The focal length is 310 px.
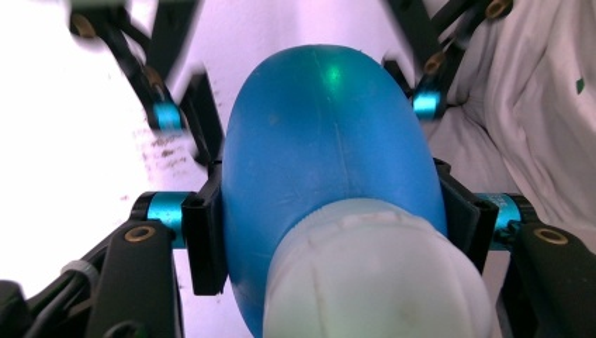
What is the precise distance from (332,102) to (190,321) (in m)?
0.317

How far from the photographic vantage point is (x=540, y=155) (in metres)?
0.376

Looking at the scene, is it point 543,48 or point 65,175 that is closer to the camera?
point 65,175

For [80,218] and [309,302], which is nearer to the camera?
[309,302]

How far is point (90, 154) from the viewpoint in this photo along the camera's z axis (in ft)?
0.926

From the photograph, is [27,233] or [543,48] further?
[543,48]

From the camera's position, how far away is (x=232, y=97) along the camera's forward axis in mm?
282

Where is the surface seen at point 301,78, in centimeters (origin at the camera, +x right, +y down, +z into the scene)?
(0.1, -2.5, 8.4)

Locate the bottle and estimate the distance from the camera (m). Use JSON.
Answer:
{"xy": [324, 154], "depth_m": 0.076}

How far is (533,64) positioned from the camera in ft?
1.190

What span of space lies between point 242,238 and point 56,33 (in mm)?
305

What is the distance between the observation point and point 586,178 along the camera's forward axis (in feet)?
1.159

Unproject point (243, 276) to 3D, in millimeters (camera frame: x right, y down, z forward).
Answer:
(-14, 28, 81)

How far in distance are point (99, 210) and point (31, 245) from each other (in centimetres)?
7.5

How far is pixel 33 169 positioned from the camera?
0.281 meters

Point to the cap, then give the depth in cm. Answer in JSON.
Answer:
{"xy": [380, 280], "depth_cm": 5.1}

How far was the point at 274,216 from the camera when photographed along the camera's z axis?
0.075 metres

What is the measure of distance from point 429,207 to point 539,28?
15.86 inches

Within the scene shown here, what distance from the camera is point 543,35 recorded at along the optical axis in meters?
0.351
